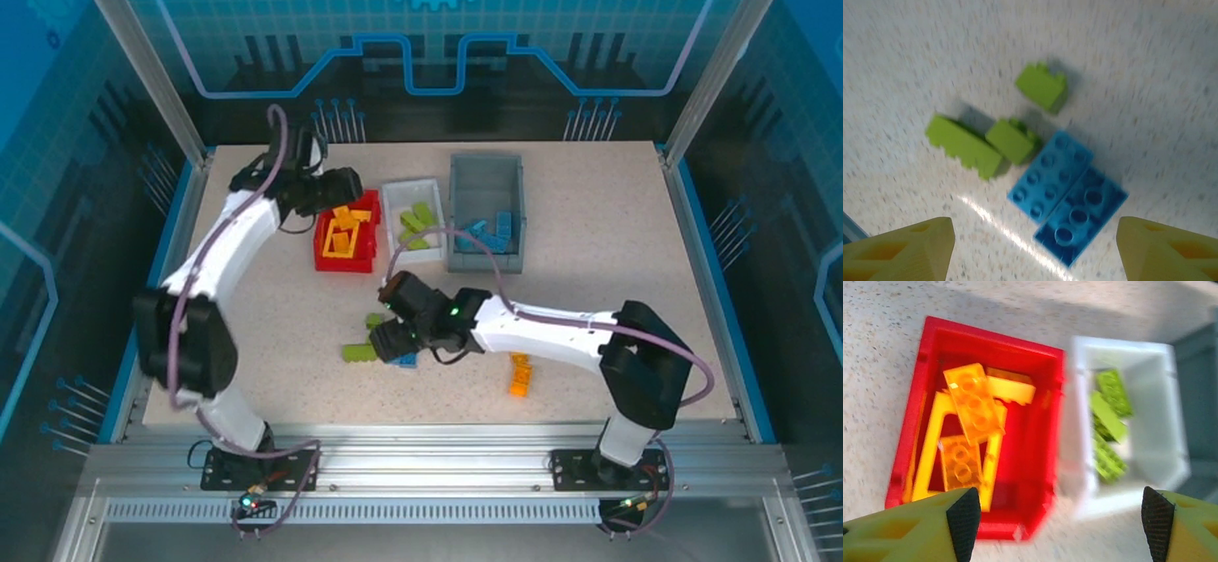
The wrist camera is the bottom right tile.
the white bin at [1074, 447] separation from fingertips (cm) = 15.9
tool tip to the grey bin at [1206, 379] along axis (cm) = 19.9
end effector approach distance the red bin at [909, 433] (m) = 0.086
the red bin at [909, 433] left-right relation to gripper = left
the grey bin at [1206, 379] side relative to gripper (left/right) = right
